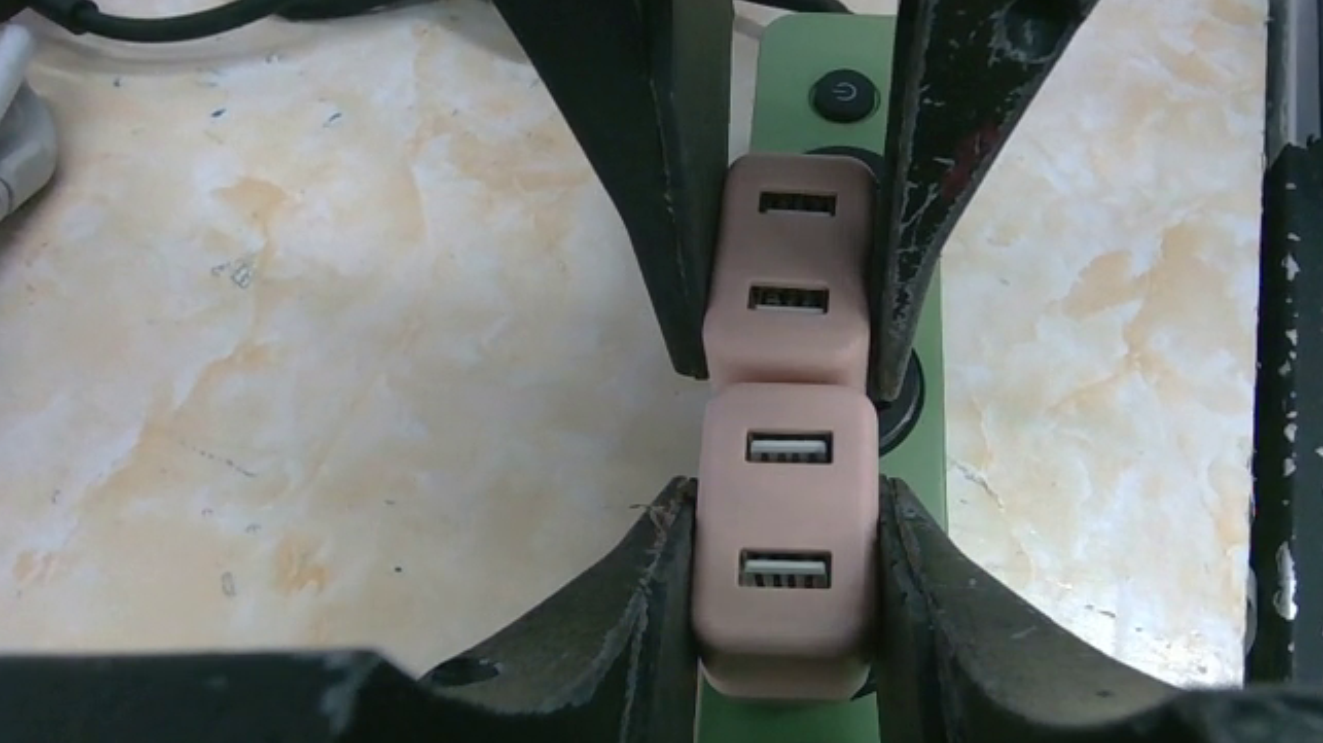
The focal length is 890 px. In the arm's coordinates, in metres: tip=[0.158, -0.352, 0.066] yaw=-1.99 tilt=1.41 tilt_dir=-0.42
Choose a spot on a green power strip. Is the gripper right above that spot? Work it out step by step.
Green power strip: at (813, 42)
Spot straight below the gripper: (788, 502)
Error right in the picture ≈ 0.006 m
Error up in the picture ≈ 0.135 m
Picture right, in the arm's axes = (cos(yaw), sin(yaw)) = (cos(-1.99), sin(-1.99)) = (-0.407, -0.913)
Picture up, in the arm's axes = (-sin(yaw), cos(yaw)) = (0.913, -0.407)
Move = error right × picture right + error up × picture up = 0.006 × (-0.407, -0.913) + 0.135 × (0.913, -0.407) = (0.121, -0.060) m
Target = tip + move = (0.158, -0.352) + (0.121, -0.060) = (0.279, -0.412) m
Length of the move = √(0.121² + (-0.060)²) = 0.135 m
Lined up (within 0.02 m)? 0.135 ≥ 0.02, so no
